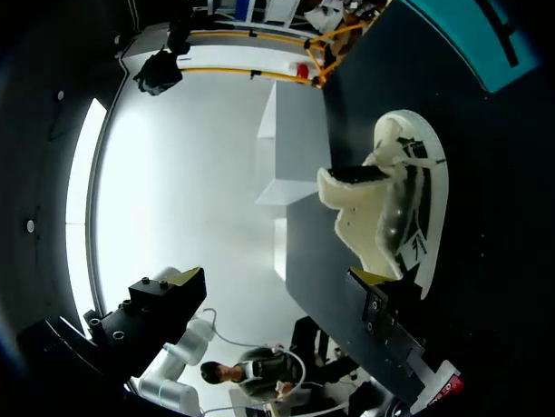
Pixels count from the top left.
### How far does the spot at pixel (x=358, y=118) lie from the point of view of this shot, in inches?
13 inches

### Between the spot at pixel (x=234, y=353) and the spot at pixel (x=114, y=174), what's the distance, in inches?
84 inches

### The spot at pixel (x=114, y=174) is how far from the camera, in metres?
1.39 metres

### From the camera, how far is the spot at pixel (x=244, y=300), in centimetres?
152 centimetres

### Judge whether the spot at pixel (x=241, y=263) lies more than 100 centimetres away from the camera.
yes

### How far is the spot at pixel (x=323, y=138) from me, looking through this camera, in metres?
0.45 metres

